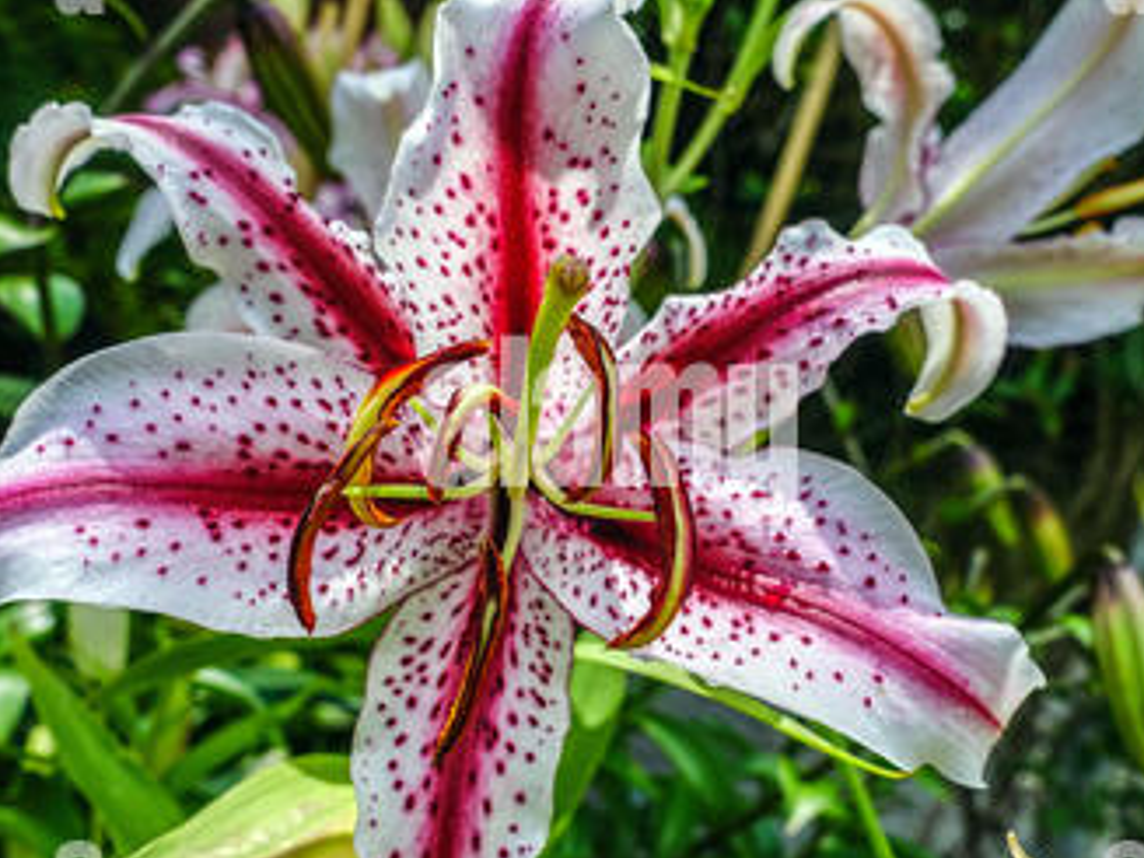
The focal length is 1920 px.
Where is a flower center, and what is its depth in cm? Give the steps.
Position in the image: (505, 474)
Edge pixels: (288, 572), (645, 411)
Size in pixels = √((645 - 288)² + (572 - 411)²) = 392 px
Real size ≈ 7.0 cm
Distance from the camera = focal length × real size / size in pixels = 1920 × 7.0 / 392 = 34.3 cm
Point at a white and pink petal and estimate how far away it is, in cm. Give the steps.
Position in the image: (806, 607)
Edge pixels: (540, 516), (1023, 698)
Size in pixels = √((1023 - 540)² + (698 - 516)²) = 516 px
Real size ≈ 9.0 cm
Distance from the camera = focal length × real size / size in pixels = 1920 × 9.0 / 516 = 33.5 cm
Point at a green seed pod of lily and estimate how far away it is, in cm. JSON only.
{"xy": [1135, 667], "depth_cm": 47.5}
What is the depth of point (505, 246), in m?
0.351
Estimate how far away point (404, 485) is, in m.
0.352
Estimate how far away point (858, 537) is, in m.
0.335
